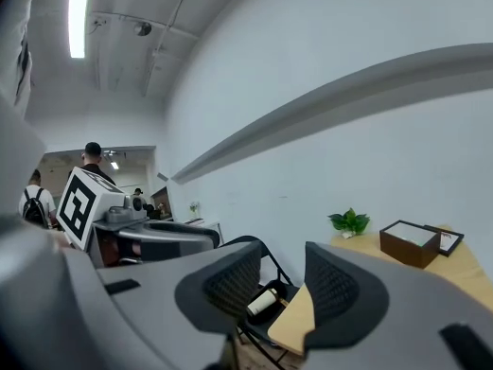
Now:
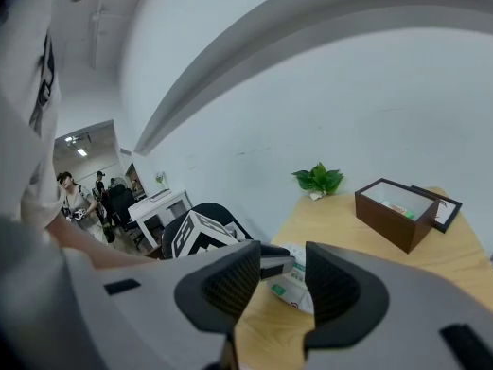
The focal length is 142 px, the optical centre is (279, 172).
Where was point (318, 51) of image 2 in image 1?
[351, 124]
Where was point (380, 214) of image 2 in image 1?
[395, 243]
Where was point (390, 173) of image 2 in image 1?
[406, 215]
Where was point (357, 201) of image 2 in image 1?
[381, 238]
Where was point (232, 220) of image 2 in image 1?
[267, 254]
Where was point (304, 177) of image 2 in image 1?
[337, 219]
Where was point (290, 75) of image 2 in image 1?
[330, 140]
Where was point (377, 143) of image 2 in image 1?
[395, 192]
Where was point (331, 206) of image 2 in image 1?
[359, 242]
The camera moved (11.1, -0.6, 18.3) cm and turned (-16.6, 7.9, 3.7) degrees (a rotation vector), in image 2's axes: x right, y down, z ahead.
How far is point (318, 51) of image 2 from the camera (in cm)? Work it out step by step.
Same point in image 1: (351, 124)
Lens distortion: too large to triangulate
Depth ~ 42.7 cm
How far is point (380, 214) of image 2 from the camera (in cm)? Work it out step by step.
Same point in image 1: (395, 243)
Lens distortion: too large to triangulate
Depth ~ 32.0 cm
